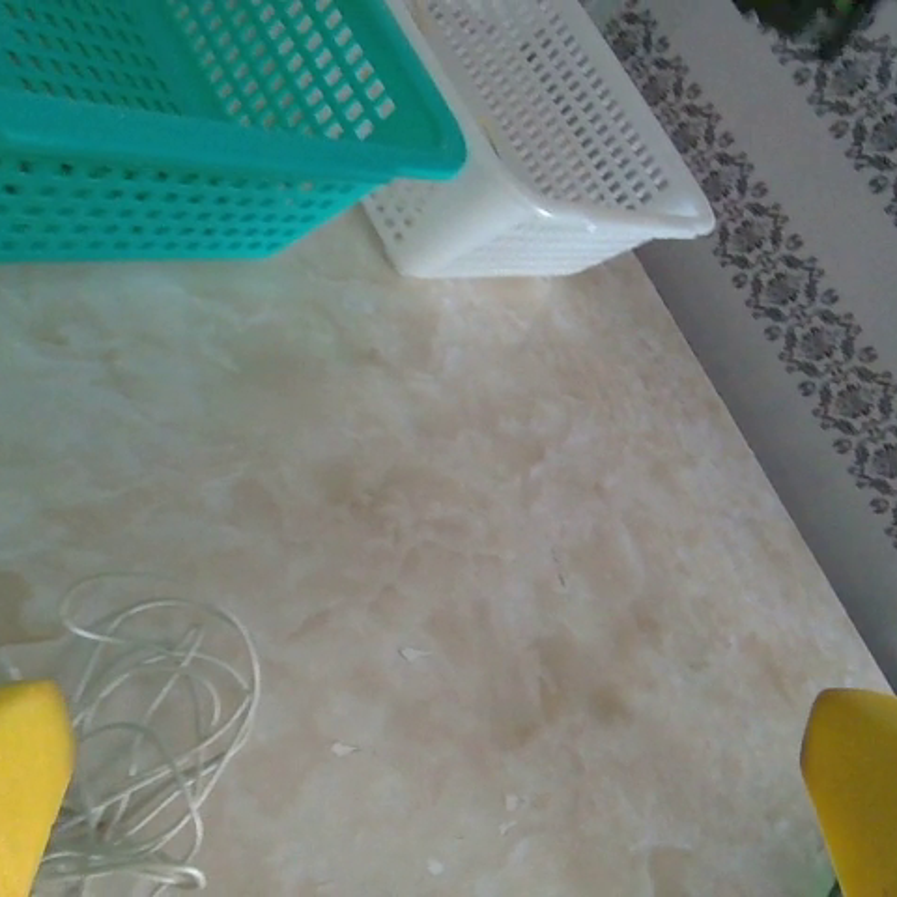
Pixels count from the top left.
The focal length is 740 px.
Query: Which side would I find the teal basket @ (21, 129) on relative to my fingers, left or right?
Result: left
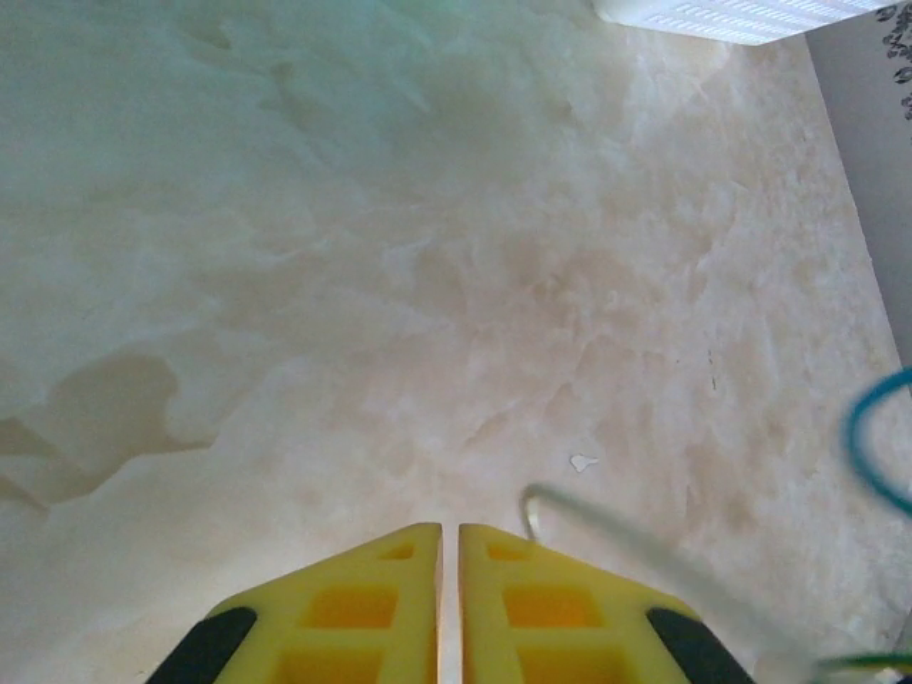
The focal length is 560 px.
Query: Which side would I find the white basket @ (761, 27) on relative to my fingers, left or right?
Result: right
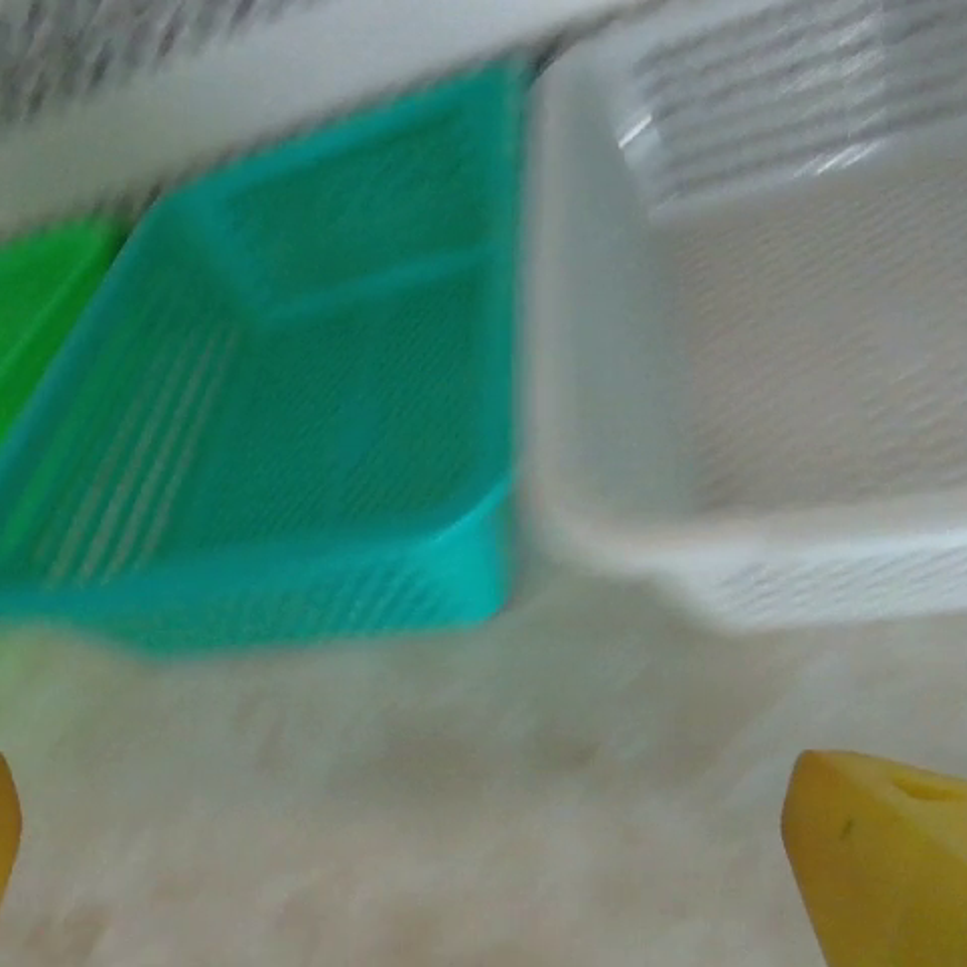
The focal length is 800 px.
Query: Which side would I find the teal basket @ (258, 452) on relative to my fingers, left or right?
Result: left
